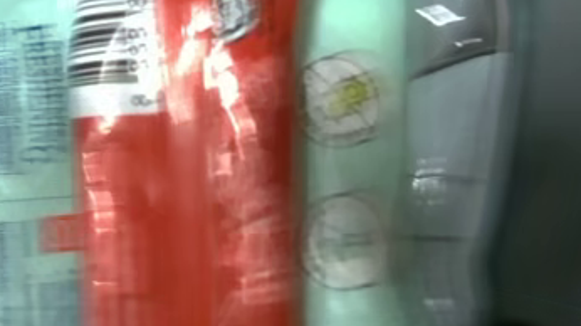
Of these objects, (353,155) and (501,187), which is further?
(501,187)

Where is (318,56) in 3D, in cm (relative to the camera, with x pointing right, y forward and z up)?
(0.4, 7.6, 1.5)

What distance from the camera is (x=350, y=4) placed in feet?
0.260

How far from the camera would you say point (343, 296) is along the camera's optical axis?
0.073 meters

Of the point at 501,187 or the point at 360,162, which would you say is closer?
the point at 360,162

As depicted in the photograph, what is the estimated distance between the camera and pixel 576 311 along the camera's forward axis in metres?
0.098

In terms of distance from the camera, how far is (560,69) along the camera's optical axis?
0.318 feet

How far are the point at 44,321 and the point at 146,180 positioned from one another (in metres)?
0.028

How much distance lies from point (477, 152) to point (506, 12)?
0.023 m

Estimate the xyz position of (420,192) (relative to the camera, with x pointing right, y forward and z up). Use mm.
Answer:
(20, 84, -5)

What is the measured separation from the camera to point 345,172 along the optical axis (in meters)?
0.074

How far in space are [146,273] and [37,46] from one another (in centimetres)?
3.9

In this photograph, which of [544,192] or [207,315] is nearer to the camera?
[207,315]

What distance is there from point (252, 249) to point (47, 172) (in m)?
0.035

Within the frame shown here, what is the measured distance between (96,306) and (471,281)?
0.189 ft

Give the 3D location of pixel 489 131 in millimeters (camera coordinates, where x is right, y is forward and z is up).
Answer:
(32, 89, 5)

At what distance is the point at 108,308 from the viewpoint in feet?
0.228

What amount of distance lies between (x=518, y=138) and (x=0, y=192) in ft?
0.282

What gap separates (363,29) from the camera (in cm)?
7.9

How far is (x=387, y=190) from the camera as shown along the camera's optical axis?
0.077m

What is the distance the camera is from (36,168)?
0.080m
